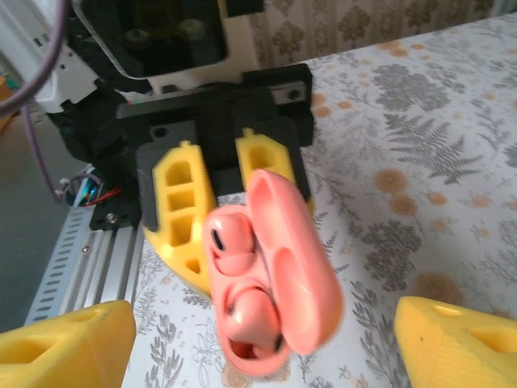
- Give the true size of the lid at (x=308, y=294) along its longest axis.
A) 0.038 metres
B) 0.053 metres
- B
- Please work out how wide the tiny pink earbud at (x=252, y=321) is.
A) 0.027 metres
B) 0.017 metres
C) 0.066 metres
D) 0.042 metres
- B
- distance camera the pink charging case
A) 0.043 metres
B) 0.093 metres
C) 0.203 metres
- B
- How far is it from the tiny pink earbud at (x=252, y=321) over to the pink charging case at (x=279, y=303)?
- 0.010 metres.
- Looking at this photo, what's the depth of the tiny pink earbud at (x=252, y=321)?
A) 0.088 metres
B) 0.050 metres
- A
